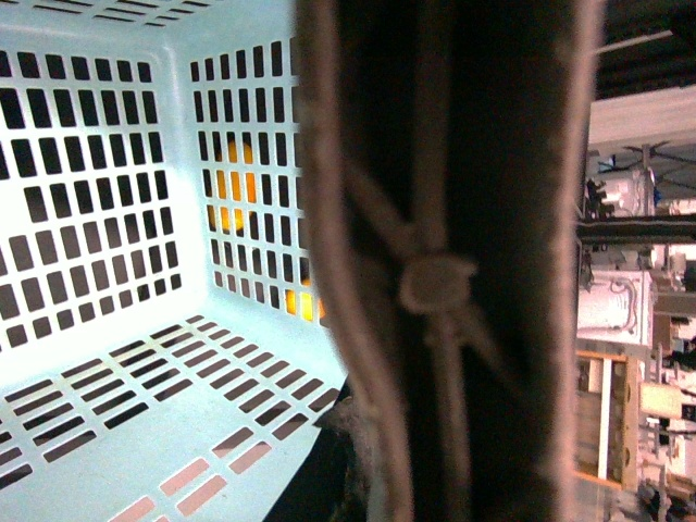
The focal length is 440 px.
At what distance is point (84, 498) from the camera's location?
209 millimetres

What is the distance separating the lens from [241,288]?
331 mm

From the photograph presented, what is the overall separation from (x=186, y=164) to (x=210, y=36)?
90 mm

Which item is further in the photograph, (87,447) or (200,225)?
(200,225)

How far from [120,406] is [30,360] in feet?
0.235

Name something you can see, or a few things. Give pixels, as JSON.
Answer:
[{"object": "brown ribbed plastic handle", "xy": [457, 216]}]

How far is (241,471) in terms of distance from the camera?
0.727ft

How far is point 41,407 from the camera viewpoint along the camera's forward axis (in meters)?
0.256

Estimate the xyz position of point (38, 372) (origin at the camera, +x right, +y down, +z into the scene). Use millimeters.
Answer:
(-199, 68, 277)

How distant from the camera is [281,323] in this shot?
0.316 m

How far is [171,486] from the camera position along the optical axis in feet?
0.706

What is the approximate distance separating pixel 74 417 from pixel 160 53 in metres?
0.232

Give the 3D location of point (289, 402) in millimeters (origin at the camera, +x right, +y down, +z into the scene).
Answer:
(-35, 83, 264)

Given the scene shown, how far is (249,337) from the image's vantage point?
0.315 m

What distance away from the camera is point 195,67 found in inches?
11.14

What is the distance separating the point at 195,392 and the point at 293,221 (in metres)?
0.124
